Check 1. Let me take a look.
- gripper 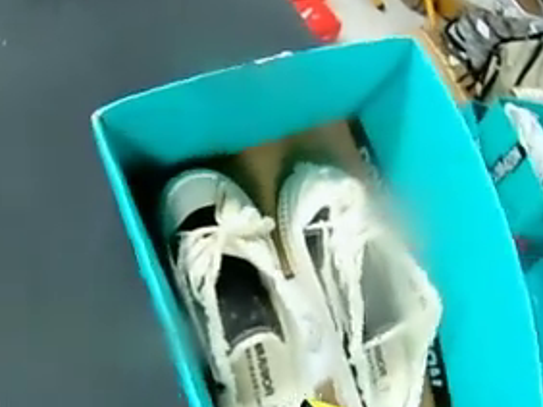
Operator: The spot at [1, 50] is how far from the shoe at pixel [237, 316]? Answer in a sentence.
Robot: Taking depth into account, the shoe at pixel [237, 316] and the spot at [1, 50] are 41.6 centimetres apart.
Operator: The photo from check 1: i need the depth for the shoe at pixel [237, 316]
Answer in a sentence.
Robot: Seen from the camera, the shoe at pixel [237, 316] lies at a depth of 29.0 centimetres.
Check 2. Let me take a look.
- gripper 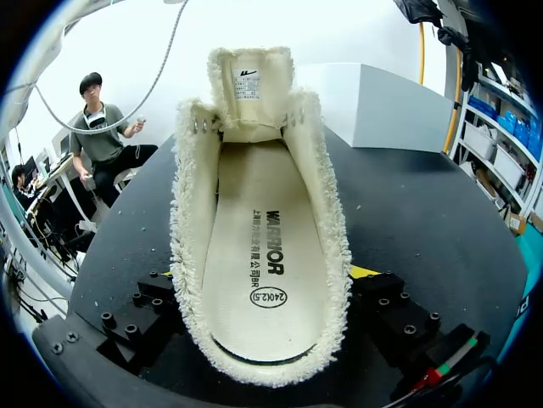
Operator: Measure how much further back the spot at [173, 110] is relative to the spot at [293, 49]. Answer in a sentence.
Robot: Relative to the spot at [293, 49], the spot at [173, 110] is further back by 21.4 centimetres.
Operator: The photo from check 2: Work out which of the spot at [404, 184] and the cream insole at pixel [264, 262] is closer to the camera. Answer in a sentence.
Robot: Comparing how far the spot at [404, 184] and the cream insole at pixel [264, 262] are from the camera, the nearer is the cream insole at pixel [264, 262].
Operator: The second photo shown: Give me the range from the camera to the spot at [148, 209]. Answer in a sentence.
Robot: From the look of it, the spot at [148, 209] is 16.9 centimetres from the camera.
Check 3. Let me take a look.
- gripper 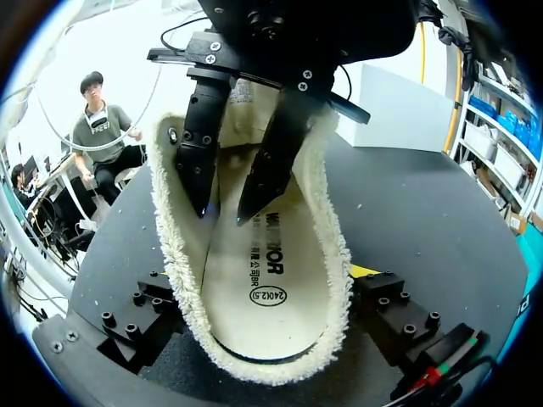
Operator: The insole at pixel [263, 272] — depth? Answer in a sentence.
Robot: The insole at pixel [263, 272] lies at roughly 9.2 centimetres from the camera.
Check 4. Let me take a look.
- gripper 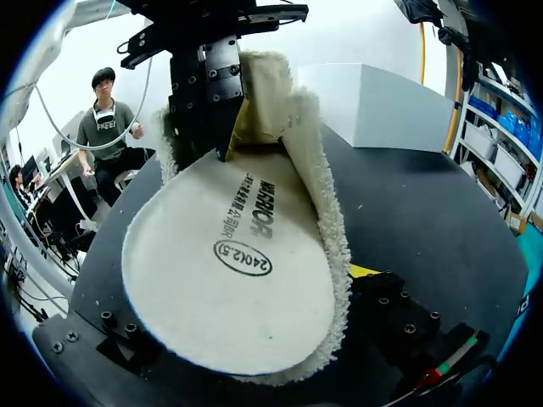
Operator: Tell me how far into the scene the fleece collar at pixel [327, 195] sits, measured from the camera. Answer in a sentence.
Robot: The fleece collar at pixel [327, 195] sits 7.9 centimetres from the camera.
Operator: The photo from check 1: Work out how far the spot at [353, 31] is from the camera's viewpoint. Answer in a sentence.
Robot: The depth of the spot at [353, 31] is 162.1 centimetres.
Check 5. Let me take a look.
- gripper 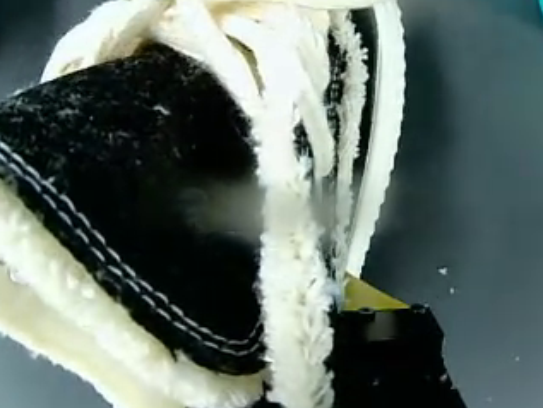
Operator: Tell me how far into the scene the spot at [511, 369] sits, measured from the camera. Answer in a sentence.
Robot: The estimated depth of the spot at [511, 369] from the camera is 18.3 centimetres.
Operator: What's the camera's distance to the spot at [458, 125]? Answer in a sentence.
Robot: The camera sees the spot at [458, 125] at a depth of 16.7 centimetres.
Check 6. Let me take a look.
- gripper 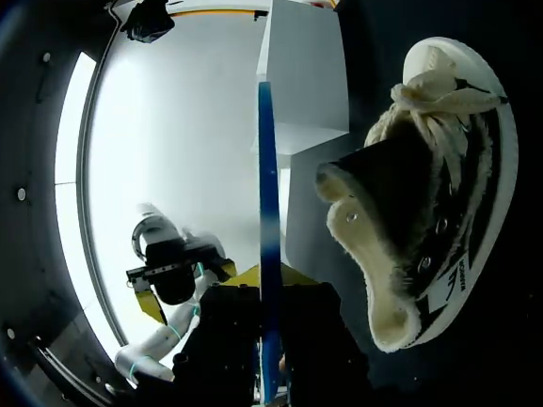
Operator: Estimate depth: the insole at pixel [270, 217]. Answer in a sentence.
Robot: Along the camera's viewing axis, the insole at pixel [270, 217] is 8.5 centimetres out.
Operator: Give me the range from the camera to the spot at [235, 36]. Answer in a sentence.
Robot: The distance from the camera to the spot at [235, 36] is 126.4 centimetres.
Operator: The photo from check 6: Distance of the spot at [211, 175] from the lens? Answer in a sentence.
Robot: From the lens, the spot at [211, 175] is about 143.7 centimetres away.
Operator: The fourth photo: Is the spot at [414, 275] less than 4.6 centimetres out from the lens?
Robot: No
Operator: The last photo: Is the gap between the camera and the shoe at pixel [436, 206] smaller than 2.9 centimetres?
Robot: No
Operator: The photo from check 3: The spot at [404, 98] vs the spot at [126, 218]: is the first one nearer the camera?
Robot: No
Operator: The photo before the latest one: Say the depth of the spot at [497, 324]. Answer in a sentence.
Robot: Along the camera's viewing axis, the spot at [497, 324] is 17.9 centimetres out.
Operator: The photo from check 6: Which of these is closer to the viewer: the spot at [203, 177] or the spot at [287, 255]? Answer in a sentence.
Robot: For the spot at [203, 177] versus the spot at [287, 255], closer to the camera is the spot at [287, 255].
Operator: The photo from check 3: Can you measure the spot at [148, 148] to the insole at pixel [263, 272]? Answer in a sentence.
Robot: Between the spot at [148, 148] and the insole at pixel [263, 272], the distance is 9.2 centimetres.
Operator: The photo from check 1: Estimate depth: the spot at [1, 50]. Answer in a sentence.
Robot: The depth of the spot at [1, 50] is 39.3 centimetres.
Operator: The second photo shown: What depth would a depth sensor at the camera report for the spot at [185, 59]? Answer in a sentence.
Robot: From the look of it, the spot at [185, 59] is 92.0 centimetres from the camera.
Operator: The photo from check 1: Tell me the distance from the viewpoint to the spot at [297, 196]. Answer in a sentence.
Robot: Measured from the camera, the spot at [297, 196] is 37.9 centimetres away.
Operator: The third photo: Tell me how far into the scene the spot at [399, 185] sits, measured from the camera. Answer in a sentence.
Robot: Seen from the camera, the spot at [399, 185] lies at a depth of 18.4 centimetres.
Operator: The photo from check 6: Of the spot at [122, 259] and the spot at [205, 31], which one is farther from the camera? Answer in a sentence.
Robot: Of the spot at [205, 31] and the spot at [122, 259], the more remote from the camera is the spot at [122, 259].
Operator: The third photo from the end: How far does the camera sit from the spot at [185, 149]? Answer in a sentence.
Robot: Seen from the camera, the spot at [185, 149] lies at a depth of 9.9 centimetres.
